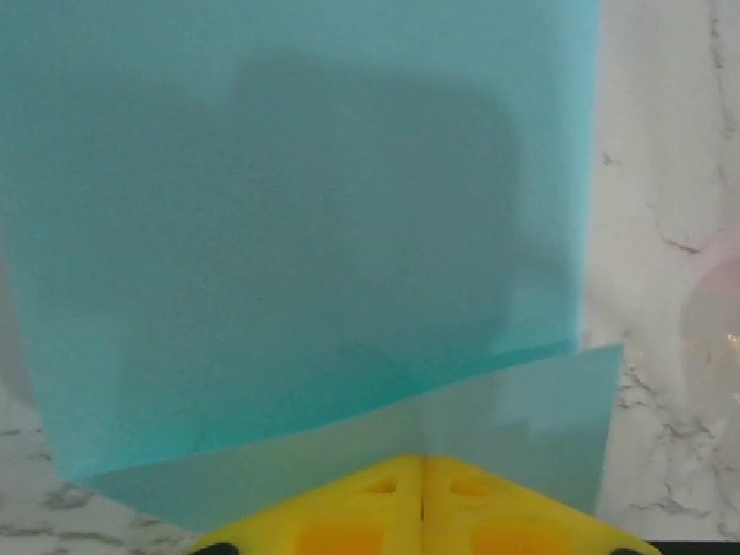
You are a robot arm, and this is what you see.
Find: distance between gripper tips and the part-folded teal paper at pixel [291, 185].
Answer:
5.3 centimetres
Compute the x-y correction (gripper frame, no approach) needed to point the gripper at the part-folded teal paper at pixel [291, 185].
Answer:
2.0 centimetres left and 4.7 centimetres up
